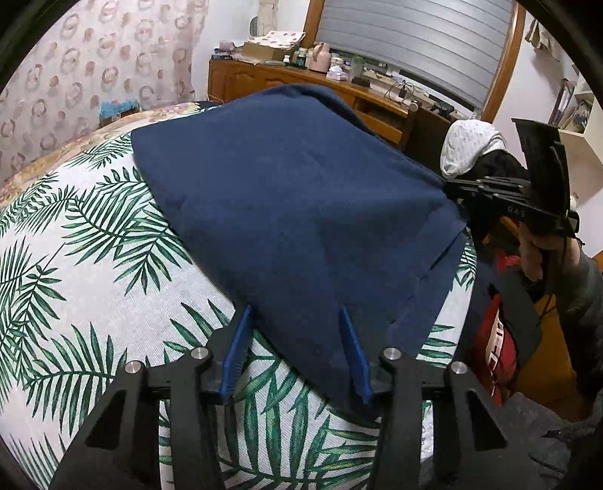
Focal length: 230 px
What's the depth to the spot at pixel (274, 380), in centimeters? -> 10.9 cm
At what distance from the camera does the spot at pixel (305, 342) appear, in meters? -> 0.117 m
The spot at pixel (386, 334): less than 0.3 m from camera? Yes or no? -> yes
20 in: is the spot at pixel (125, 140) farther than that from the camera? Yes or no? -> no
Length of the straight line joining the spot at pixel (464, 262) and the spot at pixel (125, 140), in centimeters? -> 45.3 cm
